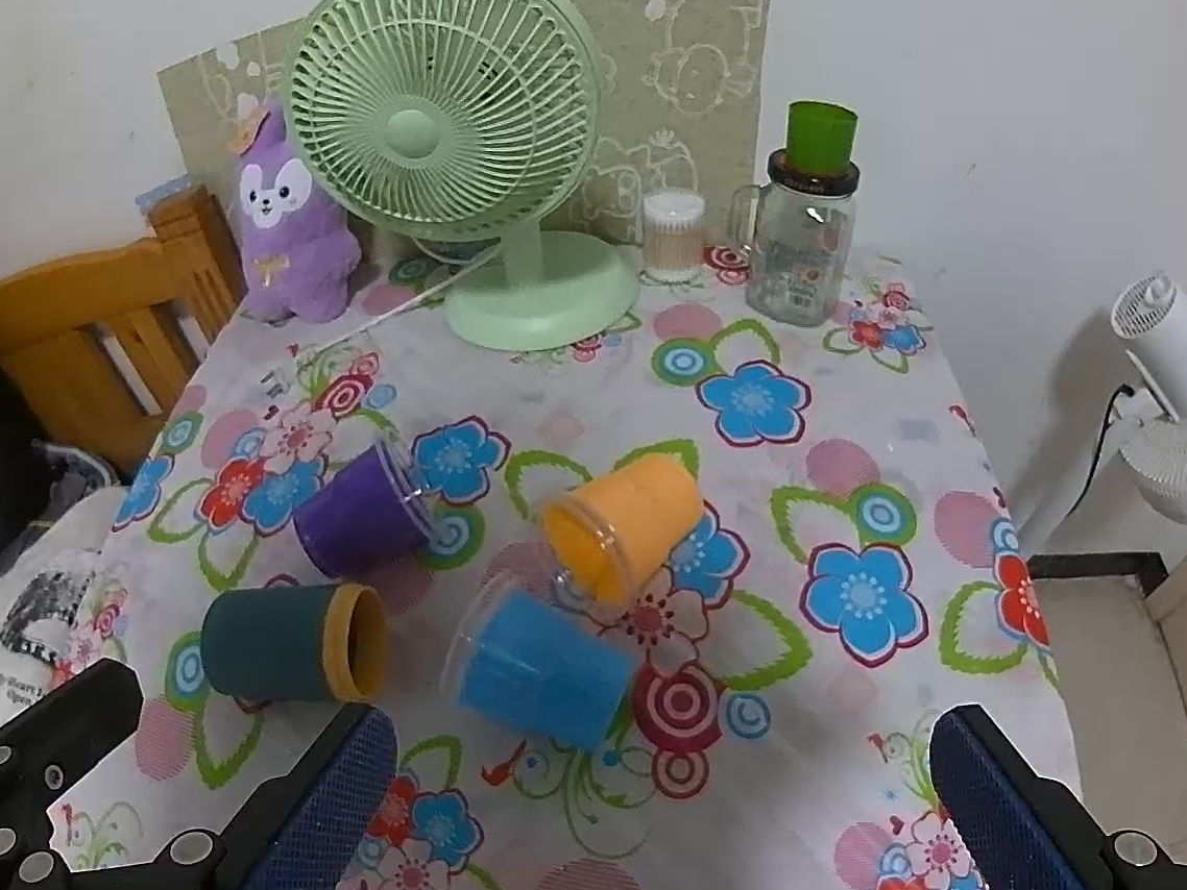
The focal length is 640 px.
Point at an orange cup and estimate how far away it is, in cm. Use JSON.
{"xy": [627, 518], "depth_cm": 32.9}
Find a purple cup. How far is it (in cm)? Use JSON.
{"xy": [361, 513], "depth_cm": 34.3}
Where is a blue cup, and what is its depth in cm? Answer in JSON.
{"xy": [543, 669], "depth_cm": 28.6}
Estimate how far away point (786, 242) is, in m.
0.463
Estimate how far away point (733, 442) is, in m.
0.446
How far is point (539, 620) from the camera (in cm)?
29.8
